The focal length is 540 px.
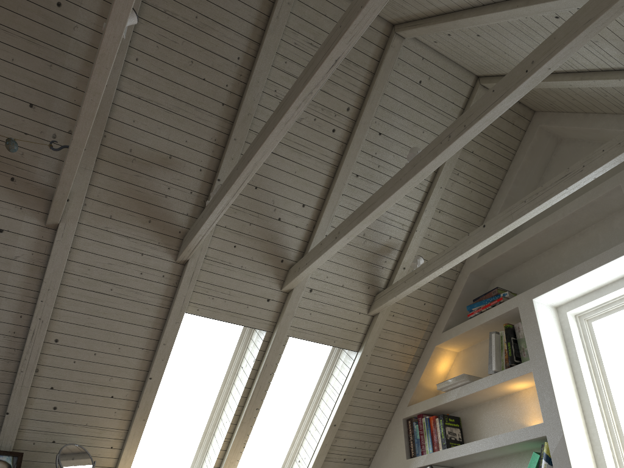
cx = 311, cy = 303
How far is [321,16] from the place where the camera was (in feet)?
8.27

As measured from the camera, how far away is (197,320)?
312 cm

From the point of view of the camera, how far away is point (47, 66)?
2185 mm

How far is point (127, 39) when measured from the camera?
222 cm

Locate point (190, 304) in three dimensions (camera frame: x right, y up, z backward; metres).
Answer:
(-0.63, 0.00, -2.80)

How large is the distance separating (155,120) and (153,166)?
8.0 inches

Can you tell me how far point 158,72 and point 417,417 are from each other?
2.49 metres

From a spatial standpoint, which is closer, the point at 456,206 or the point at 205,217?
the point at 205,217

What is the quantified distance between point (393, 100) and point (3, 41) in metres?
1.79

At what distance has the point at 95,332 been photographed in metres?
2.66

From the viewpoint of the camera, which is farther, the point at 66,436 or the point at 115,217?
the point at 66,436

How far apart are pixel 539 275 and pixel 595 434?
953 mm

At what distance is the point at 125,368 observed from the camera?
9.15ft

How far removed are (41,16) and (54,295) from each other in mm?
1166

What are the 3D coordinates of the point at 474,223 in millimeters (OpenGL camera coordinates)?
(1006, 494, -3318)

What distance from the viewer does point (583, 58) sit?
2.22m

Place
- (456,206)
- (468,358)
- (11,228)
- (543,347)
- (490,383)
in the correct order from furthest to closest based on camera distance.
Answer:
(468,358) → (456,206) → (490,383) → (543,347) → (11,228)

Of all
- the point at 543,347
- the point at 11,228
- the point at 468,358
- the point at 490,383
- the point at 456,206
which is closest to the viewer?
the point at 11,228

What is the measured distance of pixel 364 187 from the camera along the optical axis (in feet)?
9.64

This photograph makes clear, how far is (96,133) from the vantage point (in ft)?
7.56

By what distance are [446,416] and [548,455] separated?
0.76m

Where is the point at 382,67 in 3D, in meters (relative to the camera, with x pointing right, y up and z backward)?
(0.35, 1.18, -2.69)
